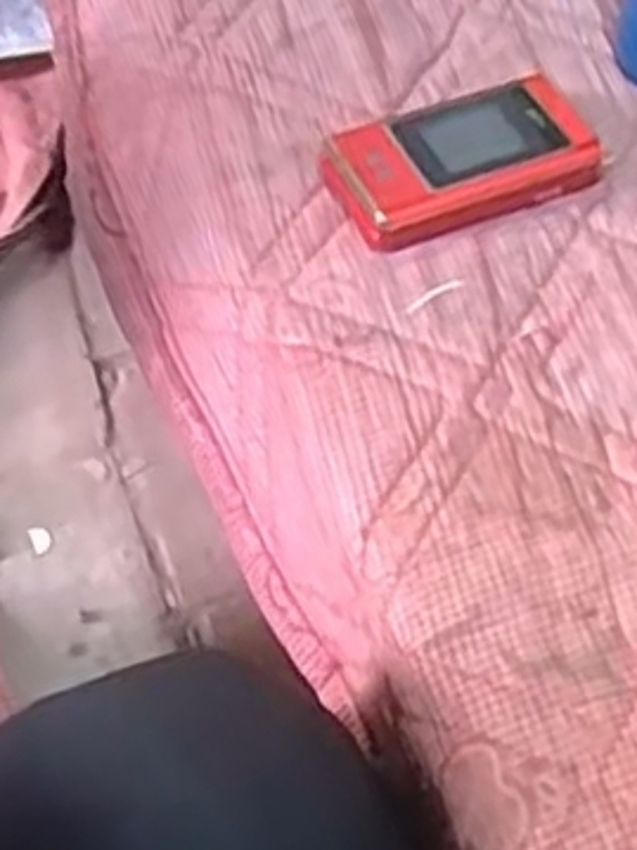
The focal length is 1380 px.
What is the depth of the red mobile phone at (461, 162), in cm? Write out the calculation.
Edge pixels: (336, 201), (583, 121)
Actual size across the line of sight: about 10.4 cm
Size in pixels = sqrt((583 - 336)^2 + (201 - 121)^2) = 260 px
Depth = focal length * actual size / size in pixels = 1380 * 10.4 / 260 = 55.2 cm
